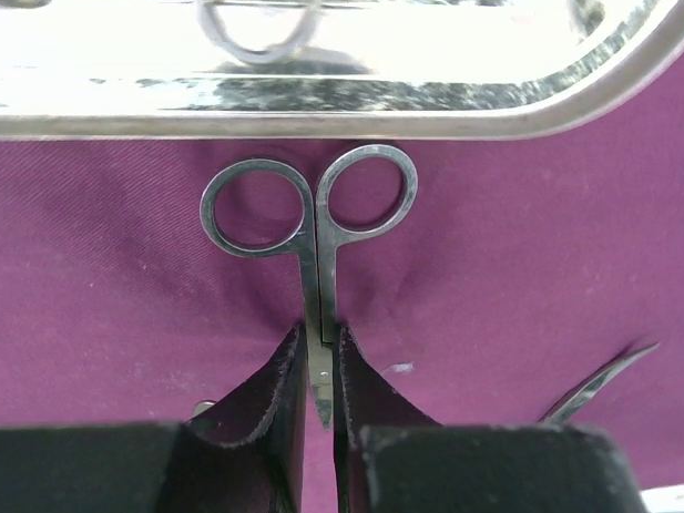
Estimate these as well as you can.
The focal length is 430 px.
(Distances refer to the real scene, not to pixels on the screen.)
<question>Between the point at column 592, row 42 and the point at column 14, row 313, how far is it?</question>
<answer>6.4 in.</answer>
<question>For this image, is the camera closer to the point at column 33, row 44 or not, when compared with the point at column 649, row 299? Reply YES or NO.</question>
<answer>YES.</answer>
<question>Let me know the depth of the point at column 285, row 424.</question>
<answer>2.9 in.</answer>
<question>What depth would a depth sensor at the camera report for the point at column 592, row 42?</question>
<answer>3.5 in.</answer>
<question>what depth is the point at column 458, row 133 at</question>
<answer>3.7 in.</answer>
